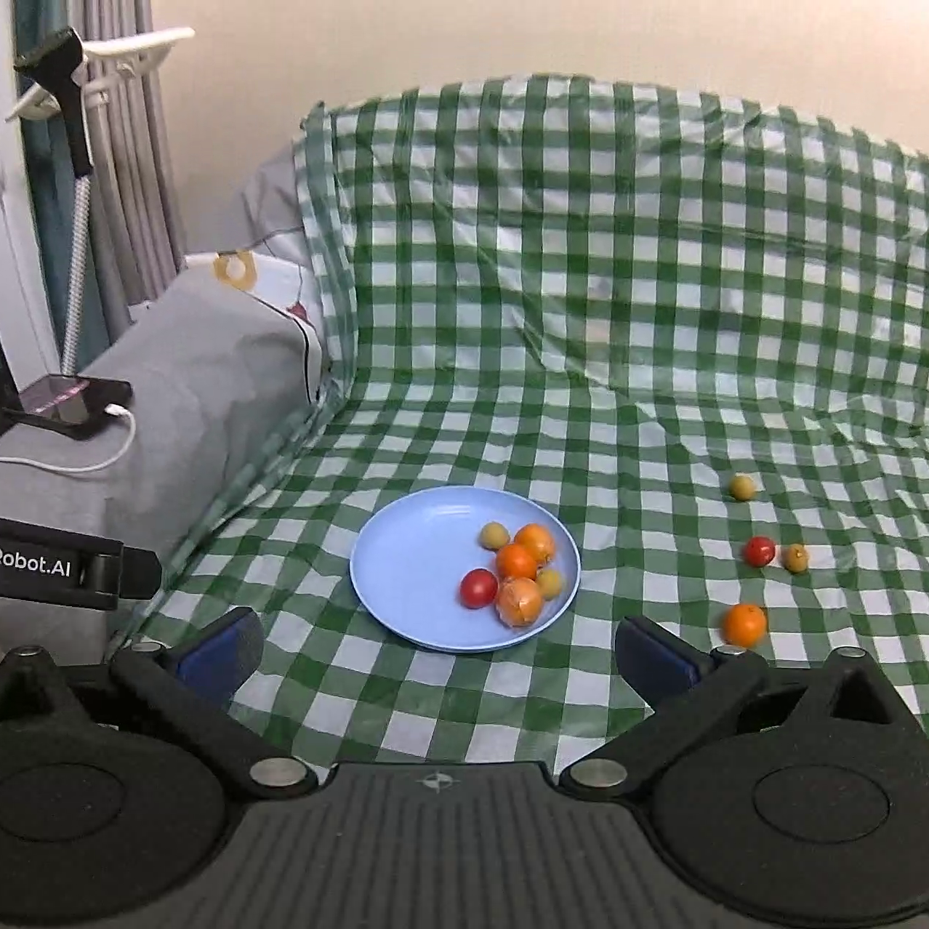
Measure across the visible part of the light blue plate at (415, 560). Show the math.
Real size ≈ 19.8 cm
Edge pixels: (348, 569), (581, 569)
Size in pixels = 581 - 348 = 233 px
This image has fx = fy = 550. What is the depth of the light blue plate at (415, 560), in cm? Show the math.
Depth = focal length * real size / size in pixels = 550 * 19.8 / 233 = 46.7 cm
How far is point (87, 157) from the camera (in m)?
0.59
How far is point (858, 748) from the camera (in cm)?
5.0
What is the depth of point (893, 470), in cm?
52.2
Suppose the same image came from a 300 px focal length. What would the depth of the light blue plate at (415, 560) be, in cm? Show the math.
Depth = focal length * real size / size in pixels = 300 * 19.8 / 233 = 25.5 cm
